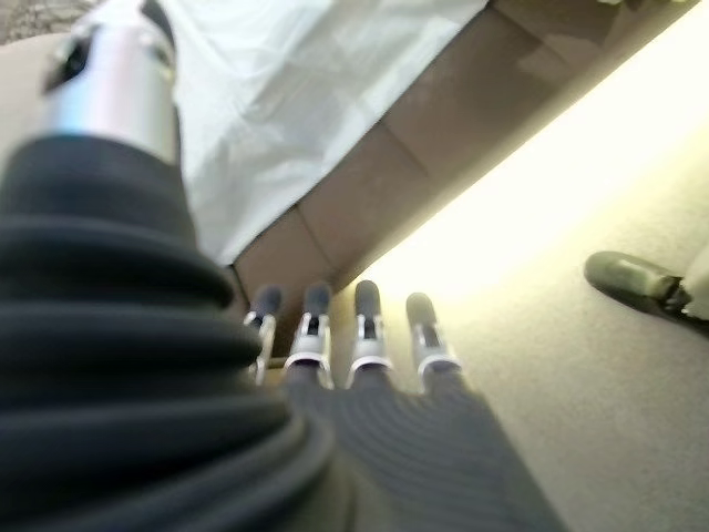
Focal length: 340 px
### depth of the surface at [357, 146]
a. 565 mm
b. 138 mm
c. 280 mm
a.

### Along the viewing direction, how far away is the surface at [425, 141]?
a. 235 mm
b. 109 mm
c. 51 mm
d. 506 mm
d.

### Depth-wise, the surface at [671, 316] or the surface at [520, 244]: which comes first?
a. the surface at [520, 244]
b. the surface at [671, 316]
b.

